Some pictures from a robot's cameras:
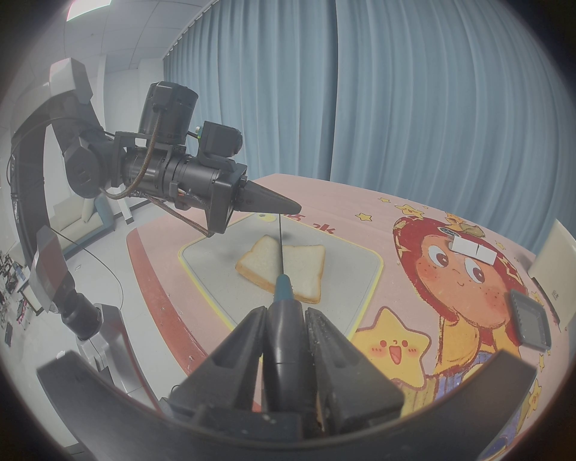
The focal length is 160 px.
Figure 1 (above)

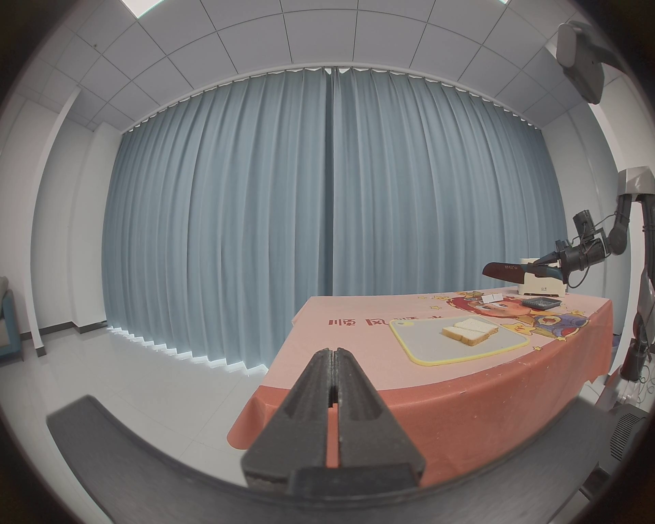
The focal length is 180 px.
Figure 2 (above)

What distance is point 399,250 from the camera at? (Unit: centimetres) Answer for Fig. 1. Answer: 22.0
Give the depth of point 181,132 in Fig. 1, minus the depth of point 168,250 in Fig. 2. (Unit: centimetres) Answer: -107.1
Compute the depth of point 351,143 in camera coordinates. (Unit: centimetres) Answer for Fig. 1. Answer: 84.3
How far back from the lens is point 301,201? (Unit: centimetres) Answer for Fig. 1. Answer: 38.3
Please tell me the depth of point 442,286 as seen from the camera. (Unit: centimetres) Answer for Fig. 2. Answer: 112.8
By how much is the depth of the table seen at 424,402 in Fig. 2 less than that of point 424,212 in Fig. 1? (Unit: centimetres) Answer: 20.3
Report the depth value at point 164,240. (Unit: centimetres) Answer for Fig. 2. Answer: 118.8
